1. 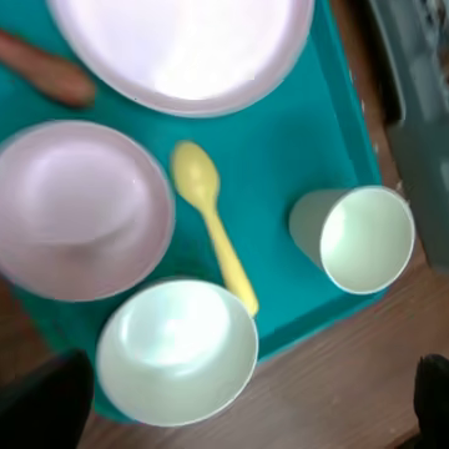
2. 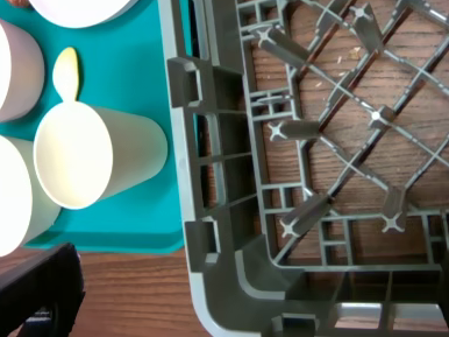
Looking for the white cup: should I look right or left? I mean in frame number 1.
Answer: right
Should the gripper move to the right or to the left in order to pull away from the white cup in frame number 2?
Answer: right
